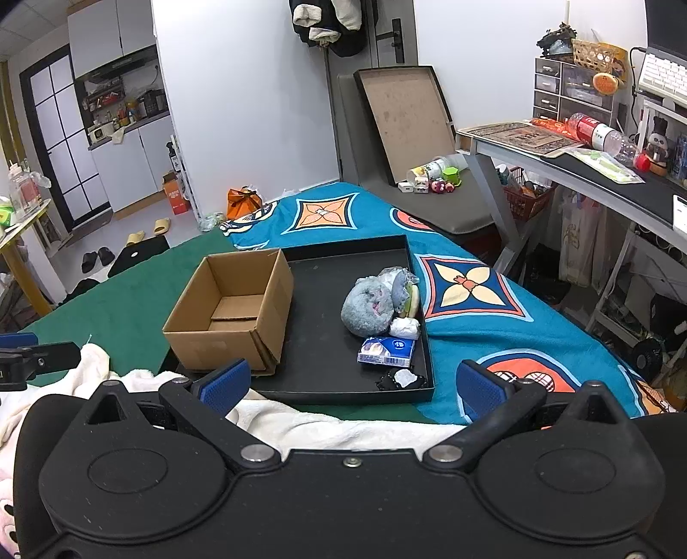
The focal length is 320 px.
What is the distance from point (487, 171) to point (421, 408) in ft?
1.557

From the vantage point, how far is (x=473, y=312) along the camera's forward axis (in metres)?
0.492

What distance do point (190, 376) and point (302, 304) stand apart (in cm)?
22.9

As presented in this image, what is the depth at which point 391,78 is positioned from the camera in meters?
0.930

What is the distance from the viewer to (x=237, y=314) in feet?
1.757

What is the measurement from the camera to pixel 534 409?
7.2 centimetres

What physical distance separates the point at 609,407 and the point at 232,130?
1.826 meters

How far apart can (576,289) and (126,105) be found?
134.88 inches

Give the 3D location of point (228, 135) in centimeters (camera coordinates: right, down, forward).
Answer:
(-67.0, -79.8, 150.9)

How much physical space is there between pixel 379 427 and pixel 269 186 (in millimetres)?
1703

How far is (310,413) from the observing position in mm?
384

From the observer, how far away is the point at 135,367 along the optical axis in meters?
0.476

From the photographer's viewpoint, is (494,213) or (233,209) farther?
(233,209)

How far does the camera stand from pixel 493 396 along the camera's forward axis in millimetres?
90

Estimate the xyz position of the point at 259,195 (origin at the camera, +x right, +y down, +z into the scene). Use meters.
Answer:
(-0.536, -0.505, 1.757)

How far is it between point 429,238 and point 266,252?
1.093ft

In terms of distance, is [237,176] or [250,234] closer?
[250,234]

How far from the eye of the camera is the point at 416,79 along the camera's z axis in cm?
97.4

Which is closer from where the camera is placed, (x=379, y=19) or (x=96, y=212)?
(x=379, y=19)

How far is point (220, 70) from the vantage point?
1278 mm

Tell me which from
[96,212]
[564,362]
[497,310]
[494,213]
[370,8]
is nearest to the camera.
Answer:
[564,362]

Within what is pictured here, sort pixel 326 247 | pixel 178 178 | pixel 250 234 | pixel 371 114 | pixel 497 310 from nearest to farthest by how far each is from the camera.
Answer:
pixel 497 310 < pixel 326 247 < pixel 250 234 < pixel 371 114 < pixel 178 178

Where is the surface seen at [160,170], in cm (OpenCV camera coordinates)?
(-166.6, -97.3, 230.0)
